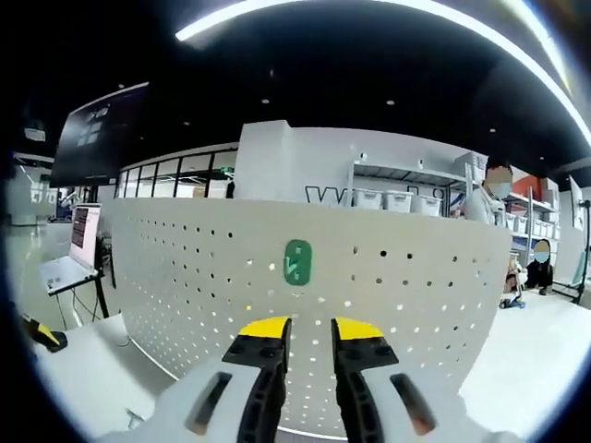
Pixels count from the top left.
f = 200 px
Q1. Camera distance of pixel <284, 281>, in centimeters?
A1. Roughly 18.5 cm from the viewpoint.

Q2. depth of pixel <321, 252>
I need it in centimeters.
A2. That's 17.6 cm.

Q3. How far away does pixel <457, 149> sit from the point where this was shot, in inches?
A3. Approximately 88.4 in.

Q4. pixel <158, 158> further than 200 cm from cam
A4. yes

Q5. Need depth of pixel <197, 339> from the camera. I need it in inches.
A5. It's 8.6 in away.

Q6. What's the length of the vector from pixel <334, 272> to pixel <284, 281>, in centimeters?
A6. I get 4.9 cm.

